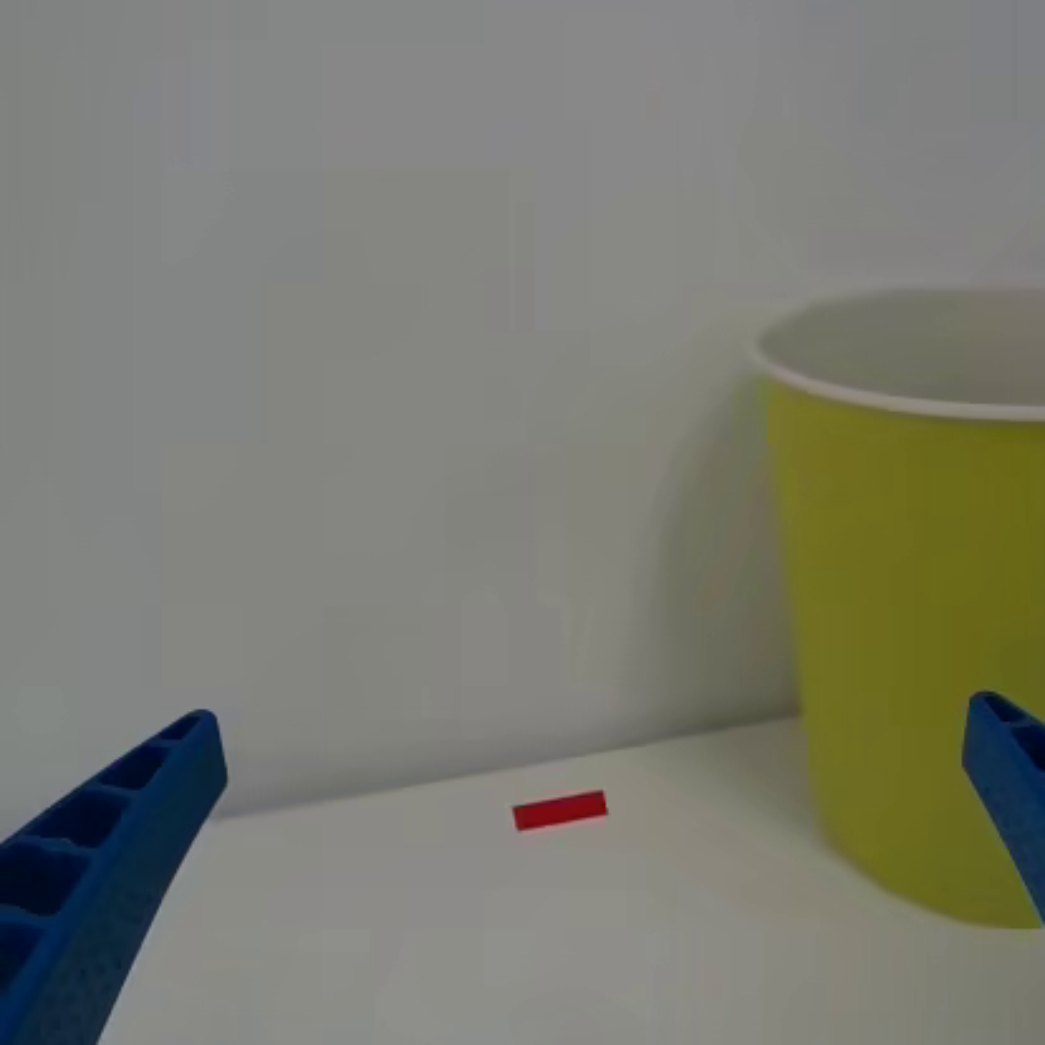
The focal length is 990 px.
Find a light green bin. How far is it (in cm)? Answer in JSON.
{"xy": [1013, 647], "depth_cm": 34.6}
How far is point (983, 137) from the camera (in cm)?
46.8
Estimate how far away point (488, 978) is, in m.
0.405
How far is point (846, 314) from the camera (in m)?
0.472
